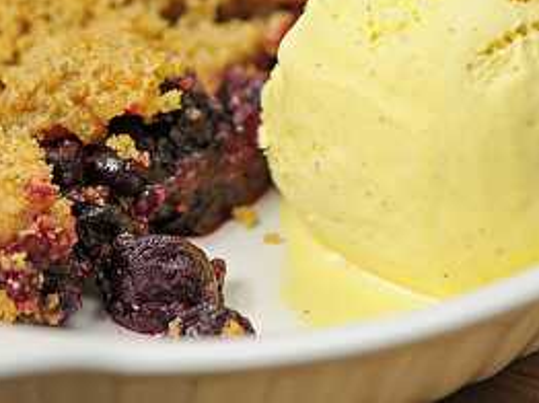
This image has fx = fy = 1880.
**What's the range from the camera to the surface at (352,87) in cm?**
around 23.4 cm

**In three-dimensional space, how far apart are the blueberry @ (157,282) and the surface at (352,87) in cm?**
around 3.4 cm

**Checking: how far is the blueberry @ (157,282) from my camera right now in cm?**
around 23.1 cm

